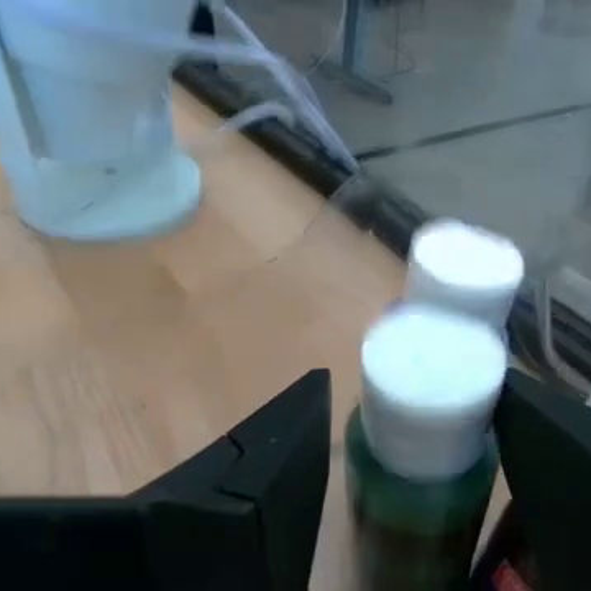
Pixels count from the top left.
Would the white cap seen at (x=434, y=352) make it through a 0.05 metres-wide passage?
yes
What's the camera depth reading for the white cap seen at (x=434, y=352)?
0.095 metres
